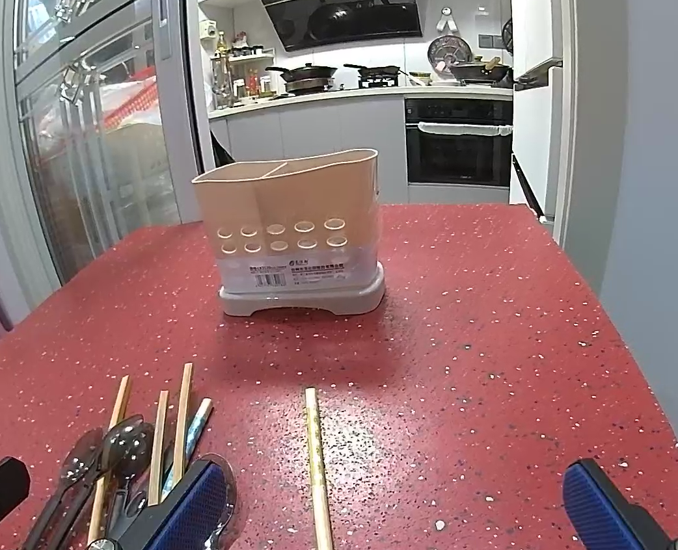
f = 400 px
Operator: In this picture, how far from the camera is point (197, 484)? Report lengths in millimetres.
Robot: 90 millimetres
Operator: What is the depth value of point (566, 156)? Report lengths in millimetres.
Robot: 461 millimetres
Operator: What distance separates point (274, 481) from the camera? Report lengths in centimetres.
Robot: 19.5 centimetres
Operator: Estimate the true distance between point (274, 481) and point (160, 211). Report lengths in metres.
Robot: 0.885 metres
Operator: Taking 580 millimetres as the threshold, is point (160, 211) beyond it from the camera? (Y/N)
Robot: Y
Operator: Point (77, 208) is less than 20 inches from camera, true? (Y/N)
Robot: N
